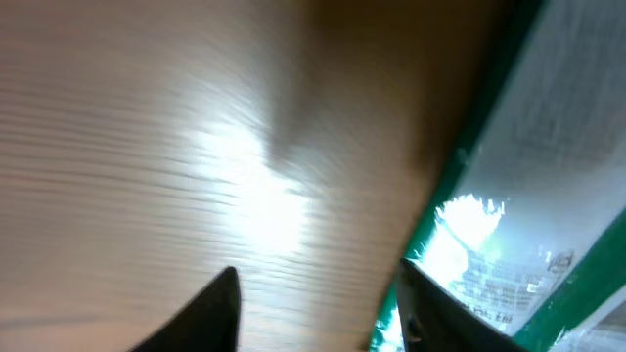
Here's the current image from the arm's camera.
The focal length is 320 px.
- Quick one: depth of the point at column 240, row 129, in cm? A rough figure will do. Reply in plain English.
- The point at column 240, row 129 lies at roughly 10 cm from the camera.
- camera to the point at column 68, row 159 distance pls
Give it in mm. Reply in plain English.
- The point at column 68, row 159 is at a depth of 112 mm.
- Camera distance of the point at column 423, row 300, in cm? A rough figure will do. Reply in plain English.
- The point at column 423, row 300 sits 7 cm from the camera.
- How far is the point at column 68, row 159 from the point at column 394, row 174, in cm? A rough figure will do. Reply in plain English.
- Going straight from the point at column 68, row 159 to the point at column 394, row 174 covers 12 cm.
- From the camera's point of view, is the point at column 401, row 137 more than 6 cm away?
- Yes
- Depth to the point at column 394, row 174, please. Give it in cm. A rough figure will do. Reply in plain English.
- Looking through the camera, the point at column 394, row 174 is about 11 cm away.
